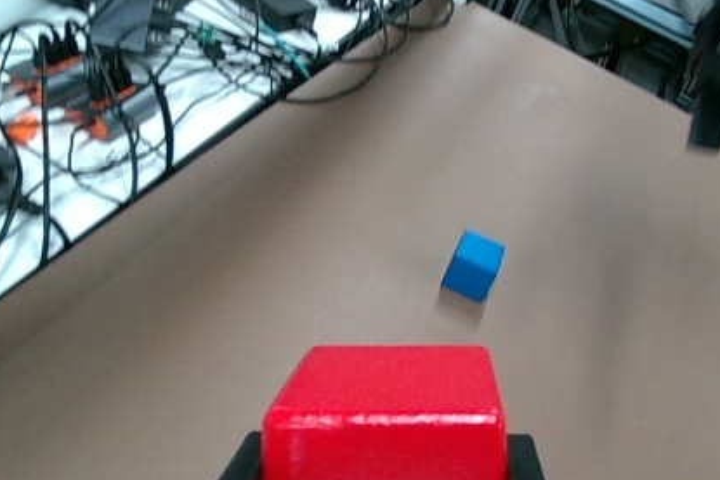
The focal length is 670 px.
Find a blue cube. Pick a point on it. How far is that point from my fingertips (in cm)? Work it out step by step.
Where the fingertips would meet: pixel (388, 469), depth ≈ 16.4 cm
Blue cube: pixel (477, 260), depth ≈ 74.3 cm
Ahead = object depth − fingertip depth = 74.3 − 16.4 = 57.9 cm
Right of the fingertips ≈ 6.3 cm
Down from the fingertips ≈ -1.2 cm
Straight-line distance = √(ahead² + right² + down²) = √(57.9² + 6.3² + (-1.2)²) = 58.3 cm
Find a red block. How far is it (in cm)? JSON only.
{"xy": [384, 437], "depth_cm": 13.2}
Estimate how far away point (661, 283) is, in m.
0.918
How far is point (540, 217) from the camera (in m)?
0.936
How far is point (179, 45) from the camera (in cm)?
90.3
